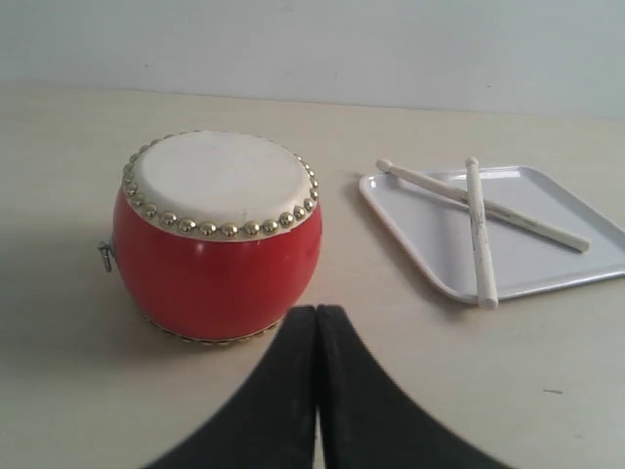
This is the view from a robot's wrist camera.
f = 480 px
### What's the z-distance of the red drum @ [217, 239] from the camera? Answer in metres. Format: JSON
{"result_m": 0.267}

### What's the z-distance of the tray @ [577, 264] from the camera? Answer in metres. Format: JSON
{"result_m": 0.459}

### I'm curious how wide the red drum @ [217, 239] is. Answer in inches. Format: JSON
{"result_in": 5.1}

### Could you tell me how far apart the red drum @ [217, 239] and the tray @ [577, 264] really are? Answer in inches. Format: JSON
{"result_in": 14.2}

